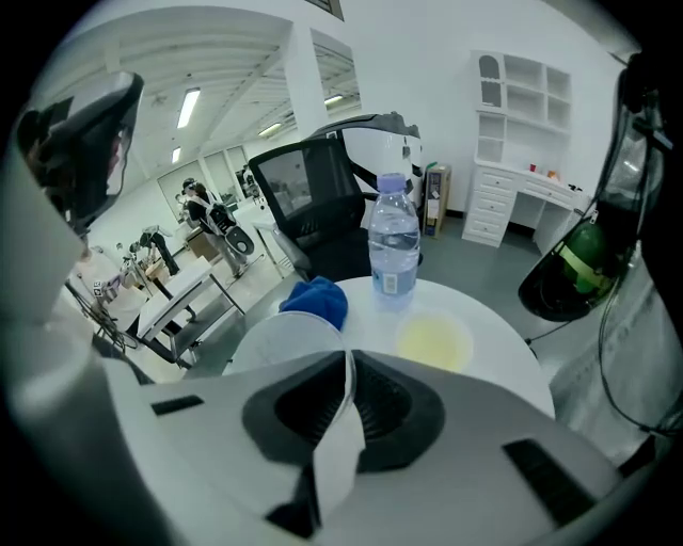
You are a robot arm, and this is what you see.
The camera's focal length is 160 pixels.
The actual distance between the blue cloth at (x=315, y=299) and the yellow cup at (x=435, y=342) is close to 17.1 cm.
The blue cloth at (x=315, y=299) has a depth from the camera of 23.8 cm.
The yellow cup at (x=435, y=342) appears at a camera distance of 13.9 cm.
